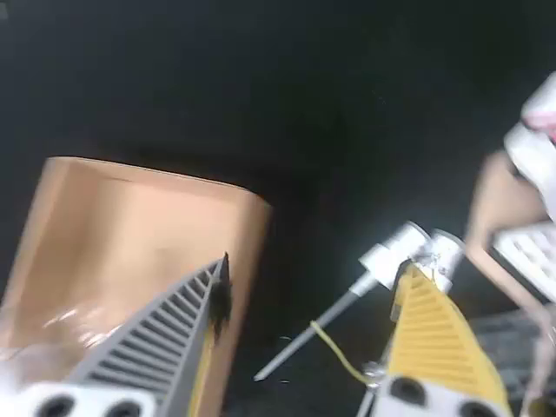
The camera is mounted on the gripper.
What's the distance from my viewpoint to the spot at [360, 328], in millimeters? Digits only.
261
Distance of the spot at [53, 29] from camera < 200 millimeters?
no
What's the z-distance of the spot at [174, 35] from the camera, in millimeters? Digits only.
355
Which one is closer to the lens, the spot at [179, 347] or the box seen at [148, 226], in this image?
spot at [179, 347]
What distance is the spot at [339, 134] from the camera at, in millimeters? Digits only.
291
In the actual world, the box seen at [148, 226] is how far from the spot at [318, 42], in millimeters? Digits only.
200
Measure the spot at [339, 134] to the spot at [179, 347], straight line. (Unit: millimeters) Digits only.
228
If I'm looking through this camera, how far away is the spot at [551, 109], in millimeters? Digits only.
248
